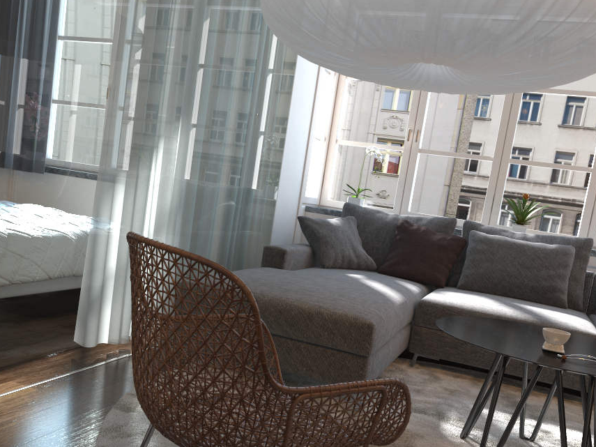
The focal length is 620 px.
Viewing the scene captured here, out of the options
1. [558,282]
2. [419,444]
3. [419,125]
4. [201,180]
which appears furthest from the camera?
[419,125]

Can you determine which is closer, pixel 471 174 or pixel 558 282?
pixel 558 282

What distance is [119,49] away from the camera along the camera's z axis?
256 cm

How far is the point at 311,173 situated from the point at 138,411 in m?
33.8

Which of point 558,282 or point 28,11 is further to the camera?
point 558,282

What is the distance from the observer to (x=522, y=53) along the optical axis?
2.23 meters

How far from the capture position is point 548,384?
142 inches

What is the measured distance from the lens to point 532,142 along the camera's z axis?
56882 millimetres

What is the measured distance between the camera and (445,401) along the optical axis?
2918 mm

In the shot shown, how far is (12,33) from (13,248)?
2.35 feet

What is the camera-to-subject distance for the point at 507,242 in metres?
4.03

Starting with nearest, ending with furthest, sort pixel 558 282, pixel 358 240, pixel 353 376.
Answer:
1. pixel 353 376
2. pixel 558 282
3. pixel 358 240

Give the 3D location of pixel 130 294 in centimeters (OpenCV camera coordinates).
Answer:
(-79, 33, 286)

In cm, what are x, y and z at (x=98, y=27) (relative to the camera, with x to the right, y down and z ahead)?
(-77, -75, 243)

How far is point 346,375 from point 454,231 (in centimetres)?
203

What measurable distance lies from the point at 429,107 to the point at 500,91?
60277mm

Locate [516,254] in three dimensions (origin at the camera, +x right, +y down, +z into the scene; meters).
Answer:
(1.39, 0.20, 3.97)

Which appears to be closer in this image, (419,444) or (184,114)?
(419,444)

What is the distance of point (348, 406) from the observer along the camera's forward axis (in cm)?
149

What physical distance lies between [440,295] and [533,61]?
166 centimetres

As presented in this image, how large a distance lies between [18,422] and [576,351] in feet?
6.40

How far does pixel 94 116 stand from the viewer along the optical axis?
2466 millimetres

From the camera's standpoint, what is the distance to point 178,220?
3167 millimetres
